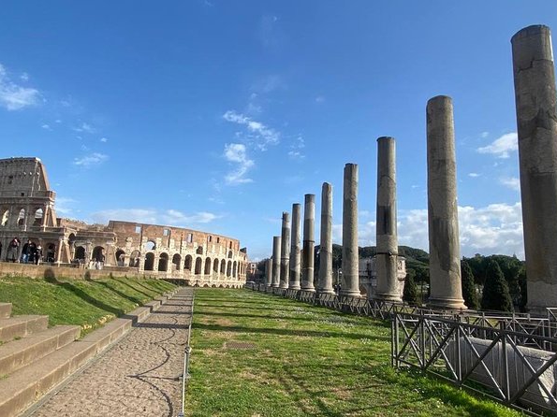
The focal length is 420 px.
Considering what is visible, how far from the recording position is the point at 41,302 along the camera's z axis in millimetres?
9789

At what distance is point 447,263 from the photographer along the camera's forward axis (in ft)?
43.0

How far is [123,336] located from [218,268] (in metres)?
67.1

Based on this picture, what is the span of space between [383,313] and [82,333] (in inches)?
466

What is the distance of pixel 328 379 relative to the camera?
269 inches

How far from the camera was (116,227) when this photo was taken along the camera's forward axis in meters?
63.8

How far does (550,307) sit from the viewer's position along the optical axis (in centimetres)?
1029

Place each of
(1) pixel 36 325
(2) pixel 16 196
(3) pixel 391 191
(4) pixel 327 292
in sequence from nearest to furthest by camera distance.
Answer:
(1) pixel 36 325
(3) pixel 391 191
(4) pixel 327 292
(2) pixel 16 196

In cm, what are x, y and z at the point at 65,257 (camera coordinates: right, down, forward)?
(-2458, 569, 4843)

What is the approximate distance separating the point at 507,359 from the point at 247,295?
101 ft

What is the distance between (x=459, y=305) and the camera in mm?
12848

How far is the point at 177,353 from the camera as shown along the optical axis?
28.9 ft

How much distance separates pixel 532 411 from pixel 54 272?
47.3 feet

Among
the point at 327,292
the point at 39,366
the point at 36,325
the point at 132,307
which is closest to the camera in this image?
the point at 39,366

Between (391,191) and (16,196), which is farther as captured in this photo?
(16,196)

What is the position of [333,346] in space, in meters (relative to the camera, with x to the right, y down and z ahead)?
(1.31, 3.27, 10.10)

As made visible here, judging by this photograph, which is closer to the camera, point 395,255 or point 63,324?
point 63,324

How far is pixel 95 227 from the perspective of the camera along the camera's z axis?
61.1m

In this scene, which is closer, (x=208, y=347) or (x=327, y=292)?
(x=208, y=347)

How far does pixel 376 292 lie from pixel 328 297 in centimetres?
747

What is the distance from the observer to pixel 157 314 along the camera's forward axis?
17.0 m

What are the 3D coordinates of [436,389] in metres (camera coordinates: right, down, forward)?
(2.31, 2.65, 6.28)

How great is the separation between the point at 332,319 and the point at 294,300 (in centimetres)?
1383
